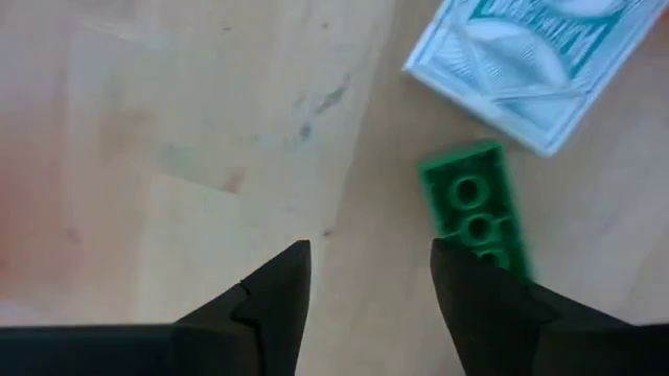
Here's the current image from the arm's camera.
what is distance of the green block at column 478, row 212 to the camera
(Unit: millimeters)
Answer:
133 mm.
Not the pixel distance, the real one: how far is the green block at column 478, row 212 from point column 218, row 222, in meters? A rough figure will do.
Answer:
0.12 m.
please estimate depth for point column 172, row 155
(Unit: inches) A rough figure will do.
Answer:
6 in.
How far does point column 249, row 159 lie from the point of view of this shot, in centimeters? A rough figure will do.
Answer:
16 cm.
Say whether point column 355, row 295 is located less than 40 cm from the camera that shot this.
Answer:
Yes.
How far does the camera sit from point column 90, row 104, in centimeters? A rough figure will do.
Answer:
16 cm.
